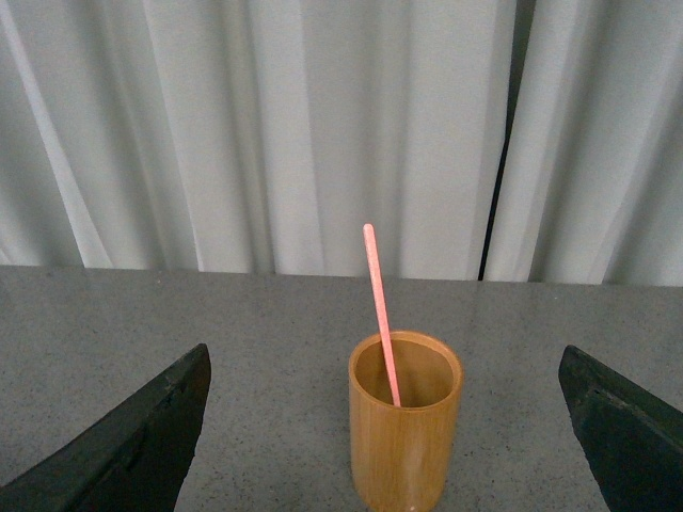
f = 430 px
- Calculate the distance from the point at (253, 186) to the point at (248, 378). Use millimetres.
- 292mm
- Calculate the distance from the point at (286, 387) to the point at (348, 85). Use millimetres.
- 361mm
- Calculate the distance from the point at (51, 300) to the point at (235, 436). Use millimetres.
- 398mm
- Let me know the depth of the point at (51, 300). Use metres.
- 0.614m
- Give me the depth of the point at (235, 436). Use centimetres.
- 40.7cm
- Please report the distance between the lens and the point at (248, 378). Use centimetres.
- 47.5cm
